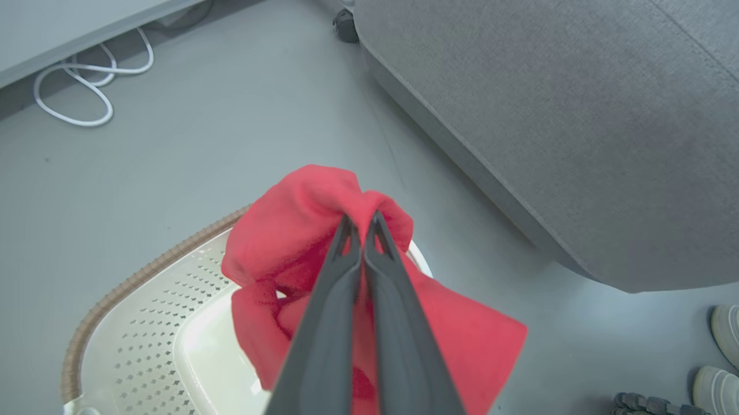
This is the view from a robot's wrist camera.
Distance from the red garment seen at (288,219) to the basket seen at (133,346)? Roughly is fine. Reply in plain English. The 3D distance between the basket seen at (133,346) and the red garment seen at (288,219) comes to 0.28 m.
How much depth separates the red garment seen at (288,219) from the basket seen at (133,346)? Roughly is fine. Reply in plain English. Seen from the camera, the basket seen at (133,346) lies further off than the red garment seen at (288,219) by about 0.14 m.
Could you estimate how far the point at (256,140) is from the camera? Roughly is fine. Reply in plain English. The point at (256,140) sits 0.47 m from the camera.
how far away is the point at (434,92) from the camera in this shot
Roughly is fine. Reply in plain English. Measured from the camera, the point at (434,92) is 0.38 m away.
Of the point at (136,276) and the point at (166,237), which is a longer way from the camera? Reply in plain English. Seen from the camera, of the point at (136,276) and the point at (166,237) the further one is the point at (166,237).
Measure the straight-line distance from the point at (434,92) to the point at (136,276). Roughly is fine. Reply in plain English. Straight-line distance, the point at (434,92) to the point at (136,276): 0.38 m.
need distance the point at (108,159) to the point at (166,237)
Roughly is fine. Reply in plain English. The estimated distance from the point at (166,237) to the point at (108,159) is 0.16 m.
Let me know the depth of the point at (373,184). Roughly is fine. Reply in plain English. The estimated depth of the point at (373,184) from the camera is 0.48 m.
